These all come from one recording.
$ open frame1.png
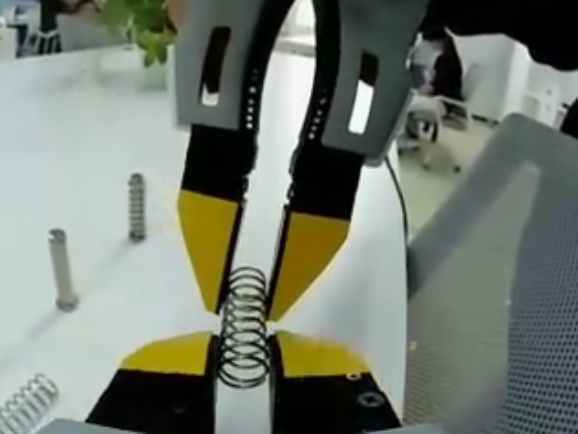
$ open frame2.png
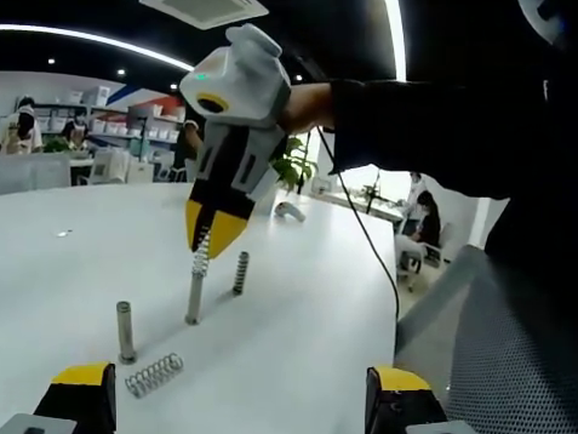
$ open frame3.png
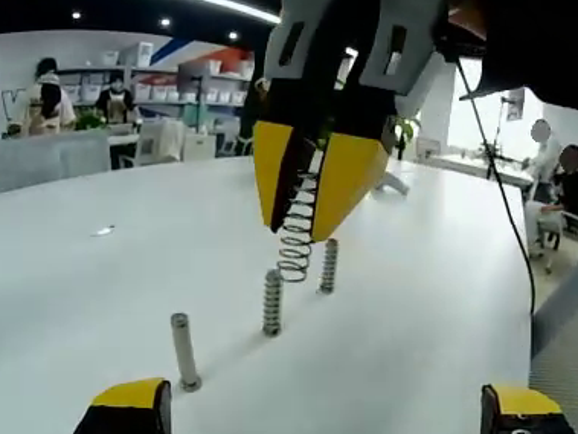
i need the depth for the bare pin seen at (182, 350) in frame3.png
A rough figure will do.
It's roughly 19 centimeters from the lens.

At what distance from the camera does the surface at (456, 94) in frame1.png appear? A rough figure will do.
Roughly 353 centimeters from the viewpoint.

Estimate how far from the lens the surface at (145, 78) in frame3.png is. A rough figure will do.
The depth is 449 centimeters.

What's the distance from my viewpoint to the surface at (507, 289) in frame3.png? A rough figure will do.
Depth: 35 centimeters.

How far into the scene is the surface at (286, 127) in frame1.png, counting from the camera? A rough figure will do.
Somewhere near 67 centimeters.

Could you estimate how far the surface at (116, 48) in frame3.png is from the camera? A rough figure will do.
I'd say 414 centimeters.

